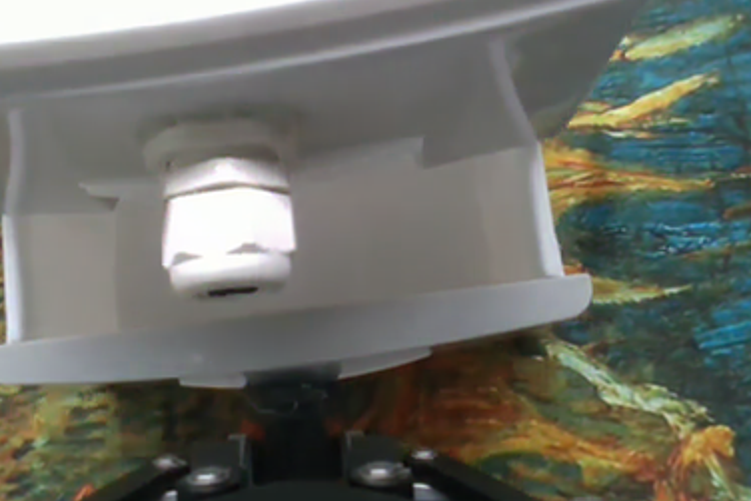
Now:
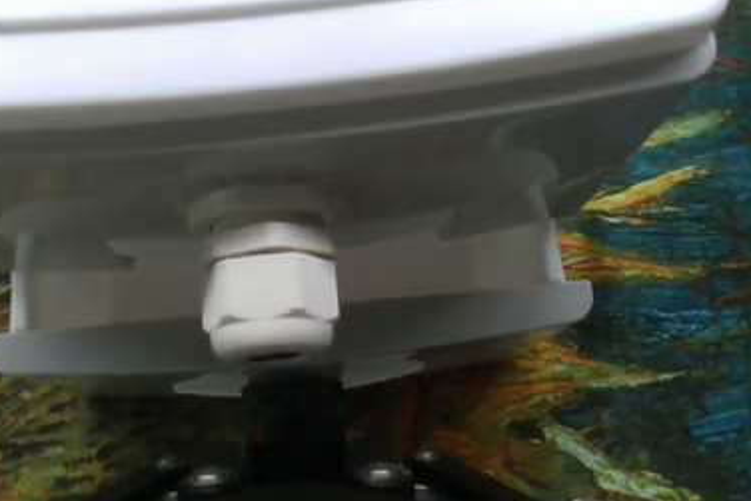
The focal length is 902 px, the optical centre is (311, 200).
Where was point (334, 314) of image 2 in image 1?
[290, 247]
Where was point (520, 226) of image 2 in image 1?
[502, 151]
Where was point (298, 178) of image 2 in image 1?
[248, 112]
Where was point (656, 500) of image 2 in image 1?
[661, 412]
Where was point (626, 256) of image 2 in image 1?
[631, 170]
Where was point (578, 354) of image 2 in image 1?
[581, 271]
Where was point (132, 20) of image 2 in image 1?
out of view
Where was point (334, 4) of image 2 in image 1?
out of view
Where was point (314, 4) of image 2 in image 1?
out of view
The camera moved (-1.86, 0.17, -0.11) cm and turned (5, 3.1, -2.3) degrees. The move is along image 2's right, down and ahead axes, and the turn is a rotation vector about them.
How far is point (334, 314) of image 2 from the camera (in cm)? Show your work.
In image 1: (290, 247)
Lens distortion: small
With the camera's turn undone = (290, 247) rotated by (-5, -3.1, 2.3) degrees = (237, 325)
Shift in x = 237 − 334 = -97 px
Pixels from centre = 237 − 311 = -74 px
Depth = (focal length × move right − pixels from centre × move ahead) ÷ shift = (902 × (-1.86) − (-74) × (-0.11)) ÷ (-97) = (-1677.72 − 8.14) ÷ (-97) = -1685.86 ÷ (-97) = 17.4 cm
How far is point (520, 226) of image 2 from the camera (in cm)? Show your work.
In image 1: (502, 151)
Lens distortion: small
With the camera's turn undone = (502, 151) rotated by (-5, -3.1, 2.3) degrees = (452, 237)
Shift in x = 452 − 520 = -68 px
Pixels from centre = 452 − 311 = 141 px
Depth = (focal length × move right − pixels from centre × move ahead) ÷ shift = (902 × (-1.86) − 141 × (-0.11)) ÷ (-68) = (-1677.72 − (-15.51)) ÷ (-68) = -1662.21 ÷ (-68) = 24.4 cm
